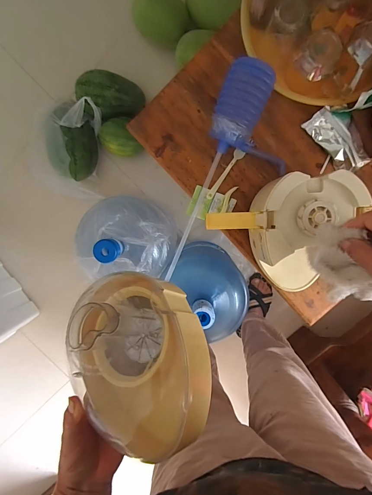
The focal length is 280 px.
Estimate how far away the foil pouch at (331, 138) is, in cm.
52.4
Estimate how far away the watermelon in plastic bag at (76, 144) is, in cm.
96.0
